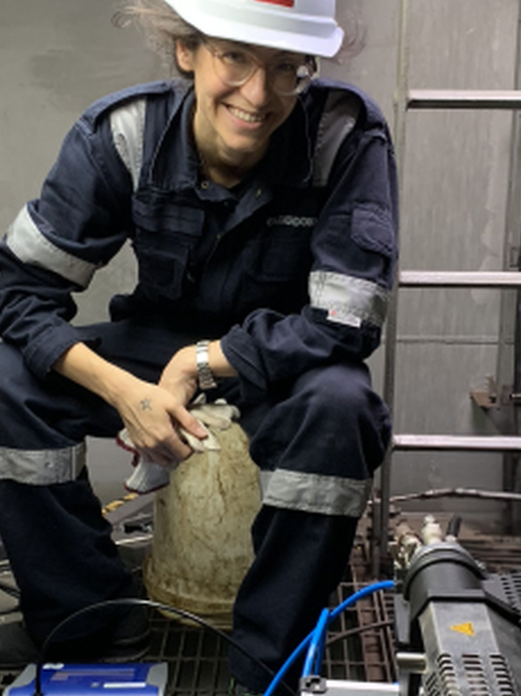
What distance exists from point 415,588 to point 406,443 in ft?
4.08

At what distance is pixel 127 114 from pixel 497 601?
1.29 meters

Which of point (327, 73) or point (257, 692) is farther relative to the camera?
point (327, 73)

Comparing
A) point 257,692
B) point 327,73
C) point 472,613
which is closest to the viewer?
point 472,613

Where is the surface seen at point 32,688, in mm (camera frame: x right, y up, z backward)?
(-364, -543, -1719)

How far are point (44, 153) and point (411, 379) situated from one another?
1.14 meters

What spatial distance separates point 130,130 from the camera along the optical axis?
209 centimetres

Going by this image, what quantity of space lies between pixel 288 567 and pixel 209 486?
0.92ft

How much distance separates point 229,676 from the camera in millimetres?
2058

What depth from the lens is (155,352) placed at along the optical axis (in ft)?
7.04

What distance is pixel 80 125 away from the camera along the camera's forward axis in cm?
211

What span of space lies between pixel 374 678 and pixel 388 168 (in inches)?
37.5

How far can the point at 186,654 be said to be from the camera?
6.91 ft

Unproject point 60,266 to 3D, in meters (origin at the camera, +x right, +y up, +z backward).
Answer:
(-0.38, 0.15, -2.08)

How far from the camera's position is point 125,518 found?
2742 millimetres

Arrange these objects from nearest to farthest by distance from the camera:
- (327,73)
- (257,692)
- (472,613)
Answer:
(472,613) → (257,692) → (327,73)

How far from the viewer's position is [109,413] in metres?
2.08

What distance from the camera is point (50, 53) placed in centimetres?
286

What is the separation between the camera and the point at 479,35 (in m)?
2.82

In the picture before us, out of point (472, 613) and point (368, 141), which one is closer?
point (472, 613)

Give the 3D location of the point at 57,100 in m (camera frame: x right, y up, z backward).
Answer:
(-0.52, 0.63, -2.88)

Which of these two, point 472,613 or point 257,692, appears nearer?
point 472,613

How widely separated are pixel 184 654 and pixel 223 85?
3.48 ft
